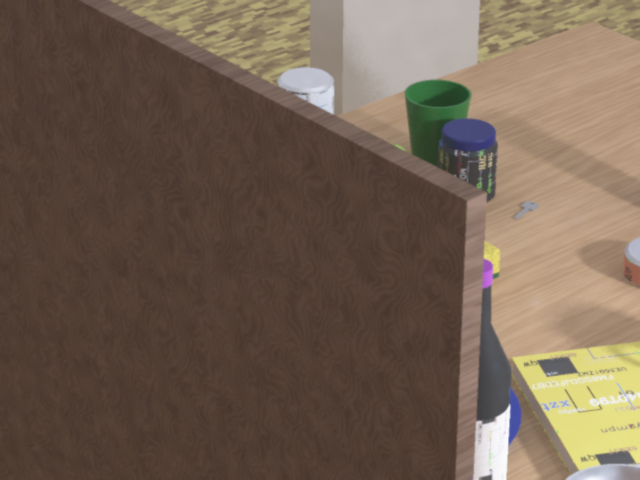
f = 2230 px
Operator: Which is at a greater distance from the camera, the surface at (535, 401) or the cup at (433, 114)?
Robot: the cup at (433, 114)
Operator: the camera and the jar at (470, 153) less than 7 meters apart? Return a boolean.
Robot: true
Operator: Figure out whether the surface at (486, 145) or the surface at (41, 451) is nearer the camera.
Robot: the surface at (41, 451)
